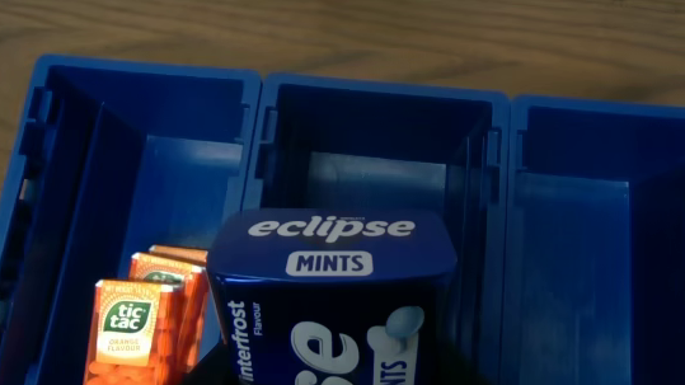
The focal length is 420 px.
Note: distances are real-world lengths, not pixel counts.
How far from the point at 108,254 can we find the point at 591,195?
264 mm

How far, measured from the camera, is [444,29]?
25.9 cm

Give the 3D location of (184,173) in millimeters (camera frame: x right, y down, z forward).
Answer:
(-92, -11, 244)

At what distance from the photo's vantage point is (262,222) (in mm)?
72

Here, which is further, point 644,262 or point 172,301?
point 644,262

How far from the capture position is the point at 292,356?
0.211 feet

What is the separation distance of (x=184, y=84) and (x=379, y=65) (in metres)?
0.123

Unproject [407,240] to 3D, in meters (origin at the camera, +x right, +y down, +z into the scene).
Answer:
(0.010, 0.008, 0.067)

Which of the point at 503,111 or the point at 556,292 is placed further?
the point at 556,292

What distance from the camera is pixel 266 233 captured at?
70 millimetres

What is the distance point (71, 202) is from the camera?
7.61 inches

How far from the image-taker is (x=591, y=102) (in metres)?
0.159

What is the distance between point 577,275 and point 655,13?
171 millimetres

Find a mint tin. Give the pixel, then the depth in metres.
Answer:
(329, 304), 0.061 metres

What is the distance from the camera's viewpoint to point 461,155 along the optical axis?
20.1cm

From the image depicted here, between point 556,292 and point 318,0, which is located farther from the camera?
point 318,0

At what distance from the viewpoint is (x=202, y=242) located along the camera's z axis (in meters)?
0.236

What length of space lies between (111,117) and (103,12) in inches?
4.34
